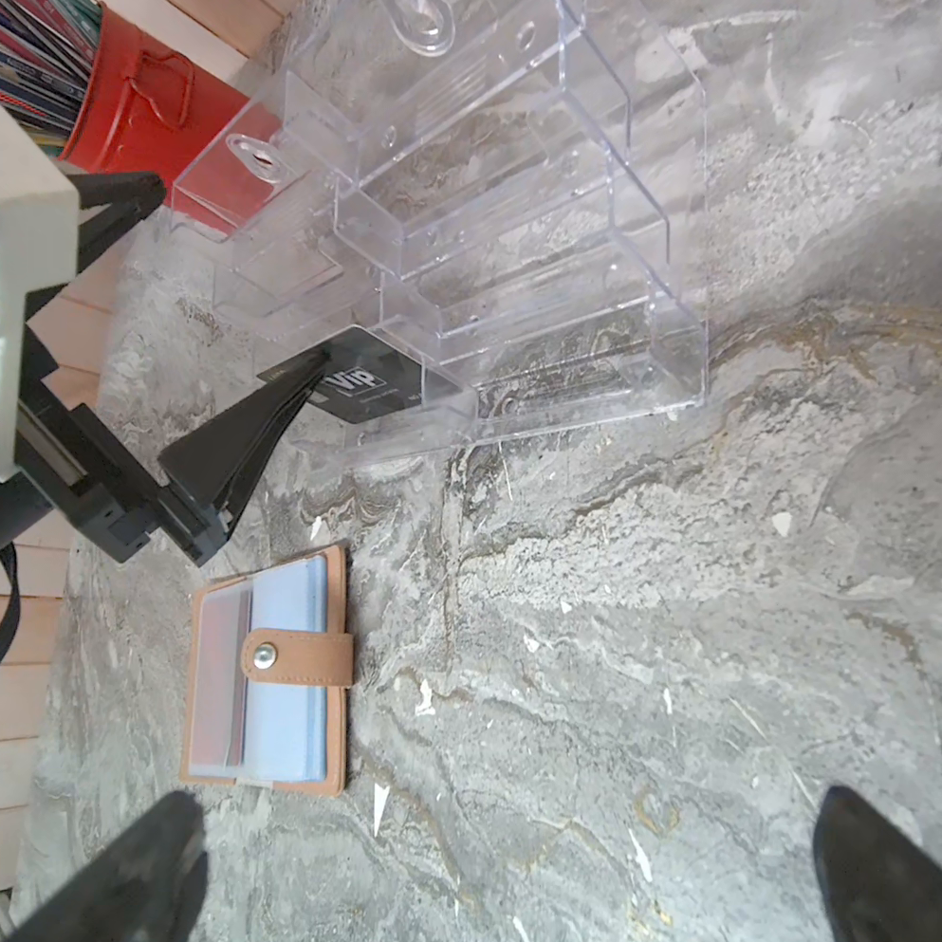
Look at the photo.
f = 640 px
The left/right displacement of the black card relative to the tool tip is 7 centimetres to the left.
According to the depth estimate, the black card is 29 centimetres from the camera.
